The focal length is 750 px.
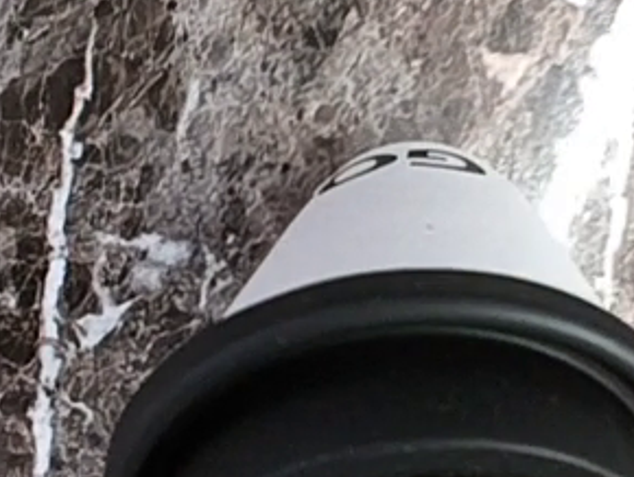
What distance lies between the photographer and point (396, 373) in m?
0.081

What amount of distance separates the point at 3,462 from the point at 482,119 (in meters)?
0.183

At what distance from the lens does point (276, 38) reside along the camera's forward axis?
0.708 feet

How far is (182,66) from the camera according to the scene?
214mm

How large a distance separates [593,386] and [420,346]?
2.2cm

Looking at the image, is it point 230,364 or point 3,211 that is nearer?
point 230,364

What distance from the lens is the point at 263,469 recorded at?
77 mm

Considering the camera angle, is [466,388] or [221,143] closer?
[466,388]

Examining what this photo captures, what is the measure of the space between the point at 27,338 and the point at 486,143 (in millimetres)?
151

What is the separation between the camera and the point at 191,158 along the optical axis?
0.216 m

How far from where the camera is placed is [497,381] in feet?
0.263

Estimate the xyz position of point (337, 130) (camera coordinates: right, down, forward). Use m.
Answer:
(0.006, -0.032, 0.218)

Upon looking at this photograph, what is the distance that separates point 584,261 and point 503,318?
0.511 feet

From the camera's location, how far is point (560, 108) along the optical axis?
223mm

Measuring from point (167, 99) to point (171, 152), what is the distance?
1.5cm

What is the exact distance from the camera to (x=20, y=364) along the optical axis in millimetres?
214

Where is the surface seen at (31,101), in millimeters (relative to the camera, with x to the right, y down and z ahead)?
(-86, -40, 211)

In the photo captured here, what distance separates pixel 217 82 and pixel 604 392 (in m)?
0.159

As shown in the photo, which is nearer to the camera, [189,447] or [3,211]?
[189,447]

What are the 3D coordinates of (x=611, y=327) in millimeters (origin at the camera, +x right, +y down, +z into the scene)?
(35, 11, 85)

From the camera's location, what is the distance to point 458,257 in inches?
4.05
